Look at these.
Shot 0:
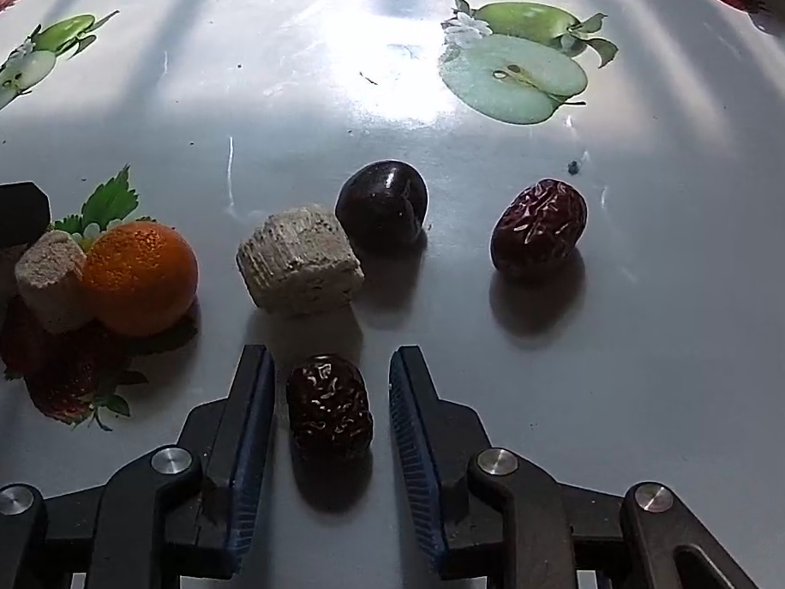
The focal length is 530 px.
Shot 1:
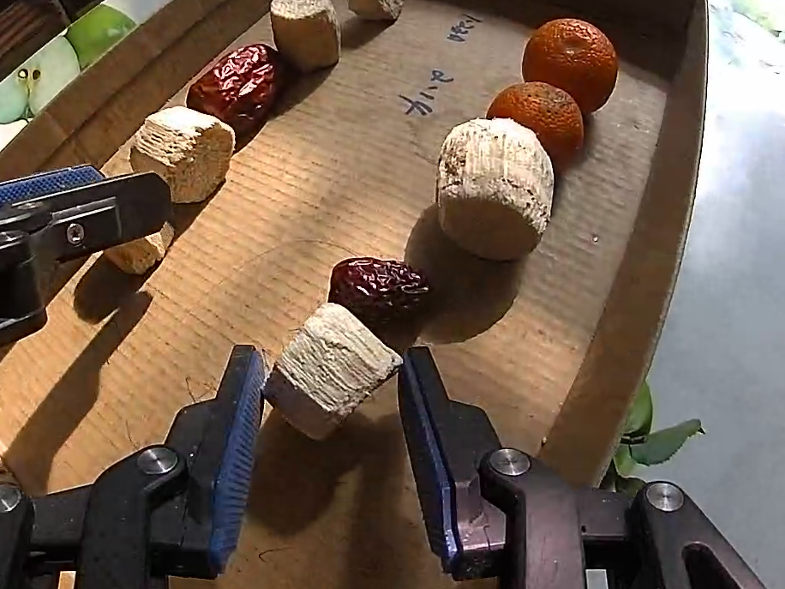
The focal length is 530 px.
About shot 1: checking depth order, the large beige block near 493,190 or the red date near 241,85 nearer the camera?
The large beige block.
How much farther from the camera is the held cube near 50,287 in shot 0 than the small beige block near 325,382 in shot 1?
23 millimeters.
